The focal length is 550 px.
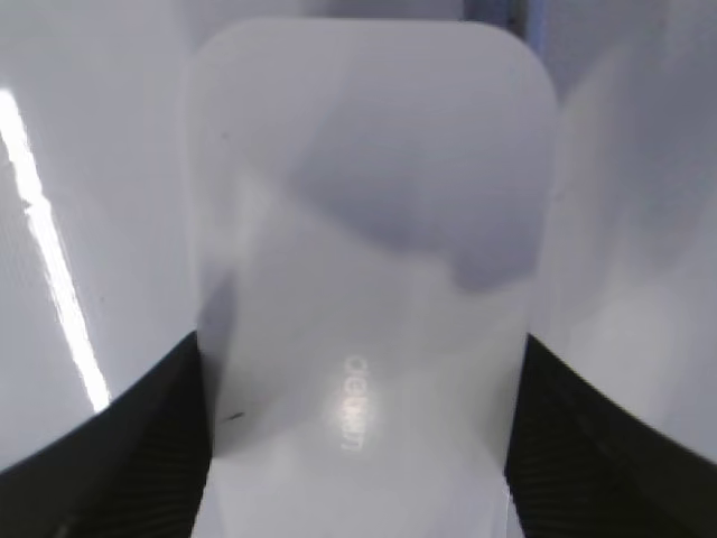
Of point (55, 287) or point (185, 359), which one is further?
point (55, 287)

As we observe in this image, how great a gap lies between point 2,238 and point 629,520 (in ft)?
0.503

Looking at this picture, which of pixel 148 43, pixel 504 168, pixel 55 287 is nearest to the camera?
pixel 504 168

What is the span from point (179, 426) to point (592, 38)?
119 mm

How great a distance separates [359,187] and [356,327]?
0.025 meters

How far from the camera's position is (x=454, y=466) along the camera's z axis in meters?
0.108

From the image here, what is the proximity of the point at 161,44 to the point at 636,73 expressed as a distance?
109 millimetres

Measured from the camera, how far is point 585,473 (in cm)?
7.6

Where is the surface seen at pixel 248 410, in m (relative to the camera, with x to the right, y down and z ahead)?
(-0.021, 0.031, 0.104)

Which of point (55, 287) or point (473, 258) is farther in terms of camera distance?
point (55, 287)

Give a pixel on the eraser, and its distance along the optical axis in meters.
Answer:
(370,214), 0.090 meters

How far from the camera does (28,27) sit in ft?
0.402

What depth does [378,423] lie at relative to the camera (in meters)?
0.104

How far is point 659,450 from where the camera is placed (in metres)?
0.075

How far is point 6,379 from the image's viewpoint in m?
0.166

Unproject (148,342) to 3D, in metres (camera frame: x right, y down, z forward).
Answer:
(-0.061, 0.027, 0.159)

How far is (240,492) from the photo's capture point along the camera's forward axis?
11.1 centimetres

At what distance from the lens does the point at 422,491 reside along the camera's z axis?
11.0 centimetres
